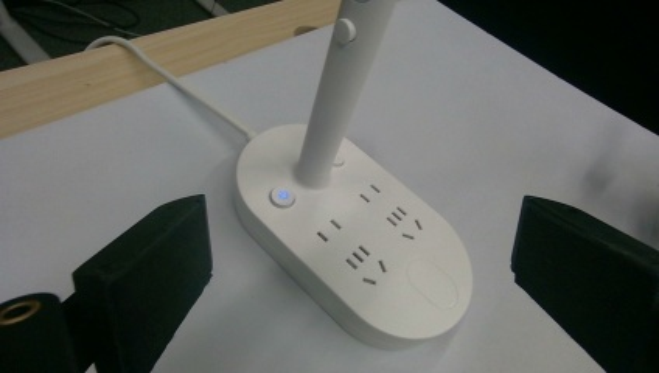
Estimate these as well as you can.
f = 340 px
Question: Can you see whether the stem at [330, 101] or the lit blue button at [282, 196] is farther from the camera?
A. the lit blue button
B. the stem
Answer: A

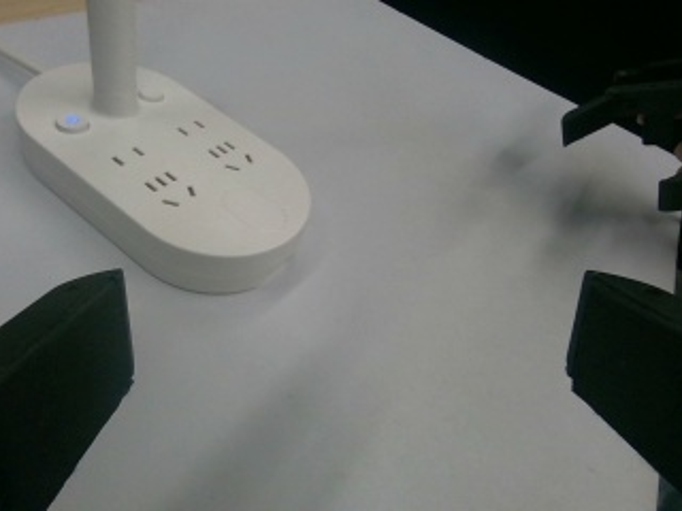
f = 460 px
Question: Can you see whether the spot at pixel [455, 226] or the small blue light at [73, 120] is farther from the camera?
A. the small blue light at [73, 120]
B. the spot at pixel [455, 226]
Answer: B

